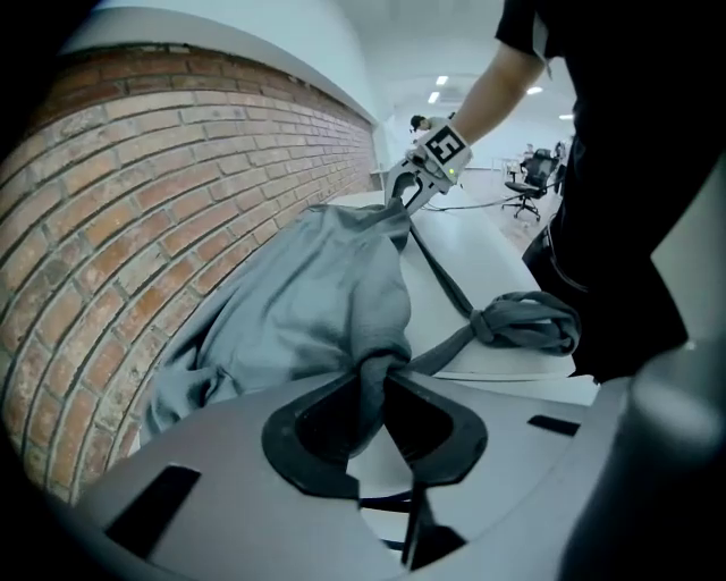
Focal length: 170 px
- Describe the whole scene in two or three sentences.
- A grey-green piece of fabric is held up over a white table by two grippers, one in the foreground and one farther away in a person's hand. A brick wall runs along the left, and someone dressed in black stands on the right. Behind them is a bright room with ceiling lights, an office chair and another person.
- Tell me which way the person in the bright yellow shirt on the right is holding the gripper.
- The person on the right is wearing black, not a bright yellow shirt.
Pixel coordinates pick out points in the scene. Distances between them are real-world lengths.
- Please compute the straight-line distance between the spot at pixel (268, 210) and the spot at pixel (328, 198). Reply in plain English.
- It comes to 496 millimetres.
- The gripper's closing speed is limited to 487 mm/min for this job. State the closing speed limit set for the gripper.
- 487 mm/min
- I want to know how far the garment at (306, 306) is from the camera. Reply in plain English.
- 200 millimetres.
- Estimate how far from the lens the spot at pixel (268, 210) is. Reply in plain English.
- About 519 millimetres.
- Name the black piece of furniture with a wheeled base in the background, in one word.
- Chair
